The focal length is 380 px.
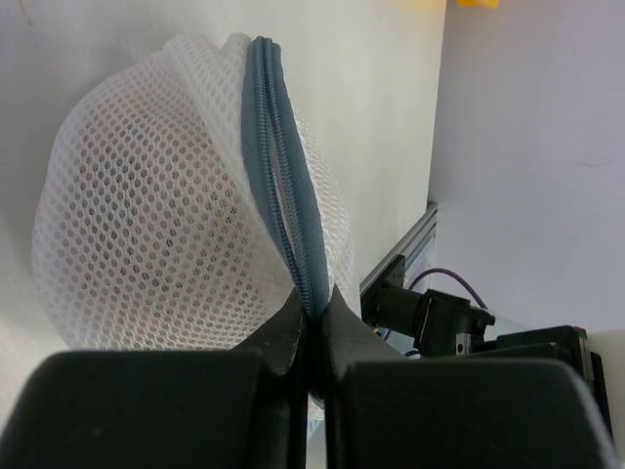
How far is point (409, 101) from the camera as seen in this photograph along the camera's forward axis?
0.527 meters

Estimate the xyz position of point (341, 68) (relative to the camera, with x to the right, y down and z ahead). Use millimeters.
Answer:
(22, -156, 354)

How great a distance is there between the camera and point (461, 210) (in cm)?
76.3

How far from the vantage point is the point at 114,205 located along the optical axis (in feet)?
0.465

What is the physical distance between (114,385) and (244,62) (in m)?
0.118

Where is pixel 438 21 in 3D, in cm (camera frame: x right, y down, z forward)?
(18.0, -31.9, 56.4)

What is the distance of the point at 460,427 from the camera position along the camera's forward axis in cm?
3.0

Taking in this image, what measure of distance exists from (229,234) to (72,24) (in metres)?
0.116

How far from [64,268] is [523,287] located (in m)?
0.808

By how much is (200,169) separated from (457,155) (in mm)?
670

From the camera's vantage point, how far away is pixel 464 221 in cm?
77.0

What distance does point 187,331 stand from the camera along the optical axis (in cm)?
14.8

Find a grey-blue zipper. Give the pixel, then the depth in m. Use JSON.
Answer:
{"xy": [283, 167], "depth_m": 0.121}

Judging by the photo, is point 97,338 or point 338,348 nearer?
point 338,348

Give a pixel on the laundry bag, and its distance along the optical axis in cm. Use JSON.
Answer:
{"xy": [146, 214], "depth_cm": 14.0}

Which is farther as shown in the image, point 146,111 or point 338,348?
point 146,111

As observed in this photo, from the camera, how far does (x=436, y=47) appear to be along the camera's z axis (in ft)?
1.888

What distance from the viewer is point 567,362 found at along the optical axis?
180 mm

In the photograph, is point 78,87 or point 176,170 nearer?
point 176,170
